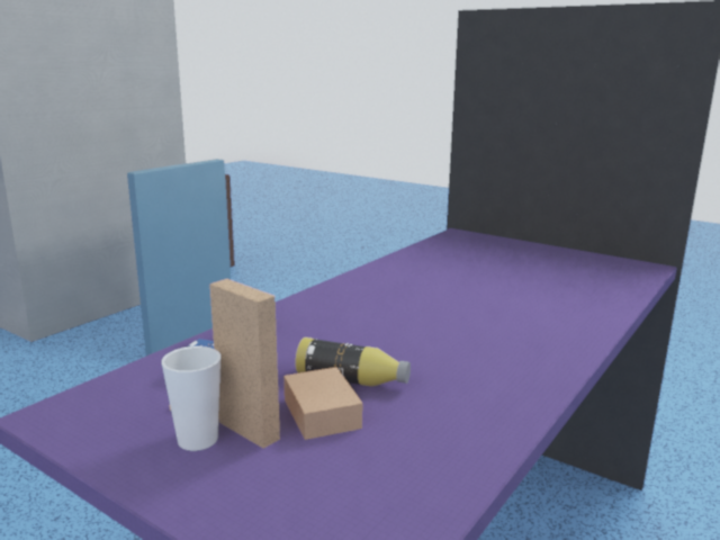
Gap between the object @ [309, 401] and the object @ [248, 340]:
3 centimetres
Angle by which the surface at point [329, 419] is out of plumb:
0 degrees
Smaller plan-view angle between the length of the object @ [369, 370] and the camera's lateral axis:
19 degrees
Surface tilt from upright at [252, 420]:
0 degrees
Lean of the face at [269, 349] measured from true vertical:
0 degrees
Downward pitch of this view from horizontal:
18 degrees
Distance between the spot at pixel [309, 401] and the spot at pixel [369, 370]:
12 centimetres
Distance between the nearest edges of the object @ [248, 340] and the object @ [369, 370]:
12 centimetres
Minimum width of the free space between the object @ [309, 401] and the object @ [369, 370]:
1 centimetre
